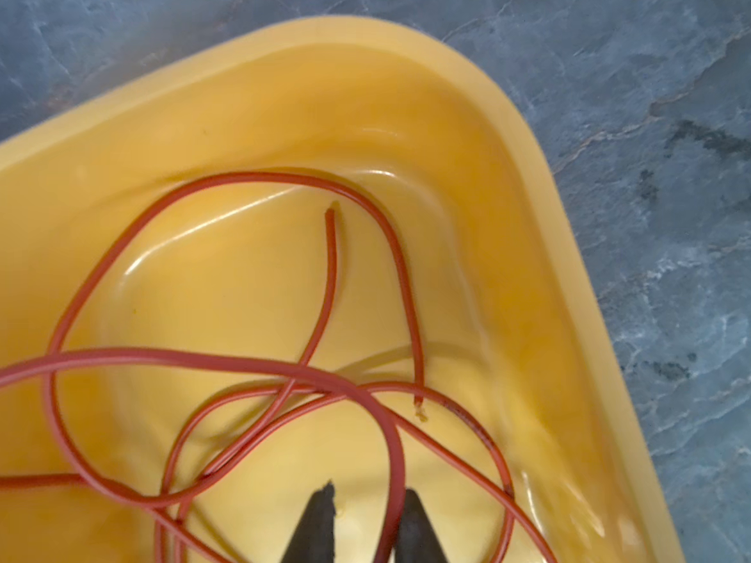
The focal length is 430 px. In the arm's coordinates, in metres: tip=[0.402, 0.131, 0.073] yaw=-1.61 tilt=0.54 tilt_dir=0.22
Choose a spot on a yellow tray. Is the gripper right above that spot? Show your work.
Yellow tray: at (539, 165)
Spot straight below the gripper: (358, 514)
Gap right in the image ≈ 0.038 m
Gap up in the image ≈ 0.069 m
Image right, in the arm's axes = (cos(yaw), sin(yaw)) = (cos(-1.61), sin(-1.61)) = (-0.039, -0.999)
Image up, in the arm's axes = (-sin(yaw), cos(yaw)) = (0.999, -0.039)
Move = gap right × image right + gap up × image up = 0.038 × (-0.039, -0.999) + 0.069 × (0.999, -0.039) = (0.067, -0.041) m
Goal = tip + move = (0.402, 0.131) + (0.067, -0.041) = (0.469, 0.090) m
Distance to move = √(0.067² + (-0.041)²) = 0.079 m
Lined up (within 0.02 m)? 0.079 ≥ 0.02, so no
